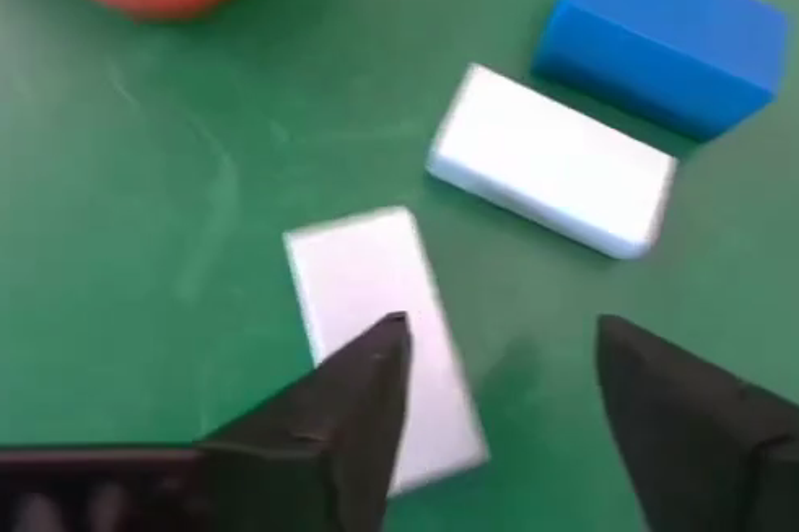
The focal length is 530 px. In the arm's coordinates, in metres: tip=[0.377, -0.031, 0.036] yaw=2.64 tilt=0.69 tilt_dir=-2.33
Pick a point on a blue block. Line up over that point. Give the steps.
Blue block: pixel (659, 41)
Going straight down, the gripper lands at: (476, 350)
Gap right in the picture ≈ 0.039 m
Gap up in the picture ≈ 0.074 m
Picture right, in the arm's axes = (cos(yaw), sin(yaw)) = (cos(2.64), sin(2.64)) = (-0.877, 0.481)
Picture up, in the arm's axes = (-sin(yaw), cos(yaw)) = (-0.481, -0.877)
Move = gap right · picture right + gap up · picture up = 0.039 · (-0.877, 0.481) + 0.074 · (-0.481, -0.877) = (-0.070, -0.046) m
Goal = tip + move = (0.377, -0.031) + (-0.070, -0.046) = (0.307, -0.077) m
Length of the move = √((-0.070)² + (-0.046)²) = 0.084 m
Lined up before moving (within 0.02 m)? 0.084 ≥ 0.02, so no
